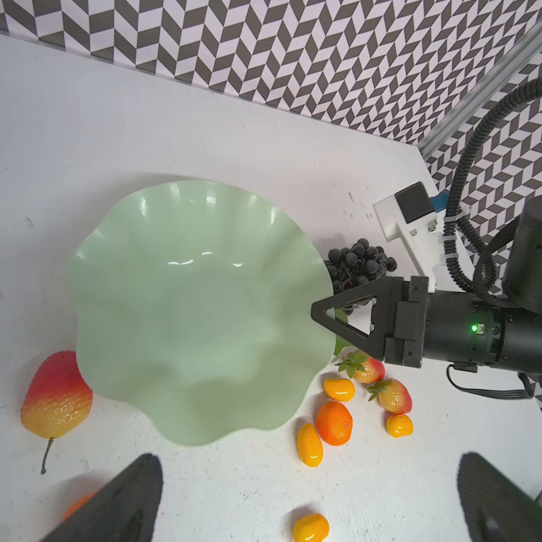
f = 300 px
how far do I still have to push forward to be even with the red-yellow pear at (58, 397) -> About 9.3 centimetres along the axis.
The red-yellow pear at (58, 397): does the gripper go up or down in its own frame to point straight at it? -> Shift down.
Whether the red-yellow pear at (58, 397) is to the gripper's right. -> No
